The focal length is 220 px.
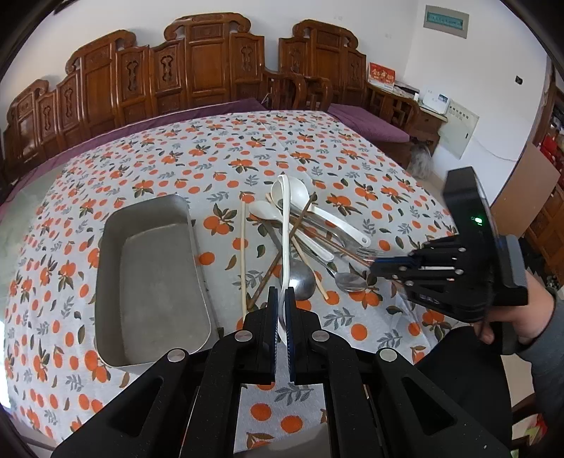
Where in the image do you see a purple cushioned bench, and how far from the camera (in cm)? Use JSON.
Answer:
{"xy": [367, 122], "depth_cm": 100.1}

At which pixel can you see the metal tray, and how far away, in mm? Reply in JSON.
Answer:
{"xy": [152, 274], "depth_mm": 240}

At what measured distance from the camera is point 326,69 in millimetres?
1156

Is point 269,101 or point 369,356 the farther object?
point 269,101

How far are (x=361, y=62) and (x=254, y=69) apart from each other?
2.795 feet

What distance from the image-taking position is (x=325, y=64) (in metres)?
1.126

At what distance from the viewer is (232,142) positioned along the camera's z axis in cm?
48.9

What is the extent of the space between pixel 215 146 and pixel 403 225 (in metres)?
0.445

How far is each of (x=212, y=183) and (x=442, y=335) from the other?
449 mm

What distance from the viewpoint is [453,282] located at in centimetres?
14.3

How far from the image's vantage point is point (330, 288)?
0.259m

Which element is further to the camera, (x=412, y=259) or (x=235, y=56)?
(x=235, y=56)

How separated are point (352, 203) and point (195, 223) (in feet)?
0.880

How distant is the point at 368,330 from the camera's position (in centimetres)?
22.4

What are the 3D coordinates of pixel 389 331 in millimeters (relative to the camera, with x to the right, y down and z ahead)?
(131, 111, 223)

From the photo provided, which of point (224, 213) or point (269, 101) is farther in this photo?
point (269, 101)

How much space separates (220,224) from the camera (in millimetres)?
310

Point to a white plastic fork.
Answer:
(285,231)

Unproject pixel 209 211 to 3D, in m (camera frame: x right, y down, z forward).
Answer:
(-0.113, -0.043, 0.325)

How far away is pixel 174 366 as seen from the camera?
0.060m
